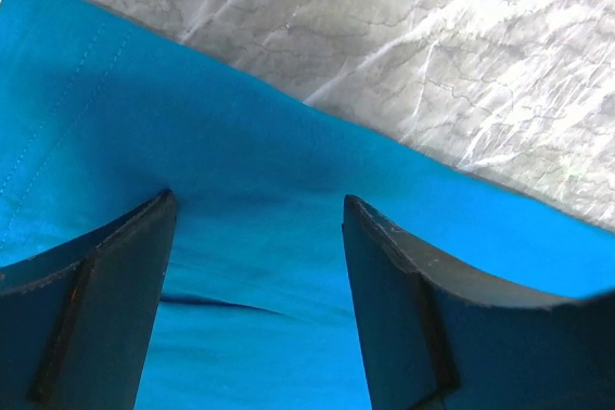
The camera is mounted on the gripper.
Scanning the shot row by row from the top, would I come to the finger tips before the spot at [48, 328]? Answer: yes
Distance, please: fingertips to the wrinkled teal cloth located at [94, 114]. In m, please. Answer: 0.060 meters
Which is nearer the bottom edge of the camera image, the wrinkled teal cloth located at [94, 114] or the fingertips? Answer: the fingertips
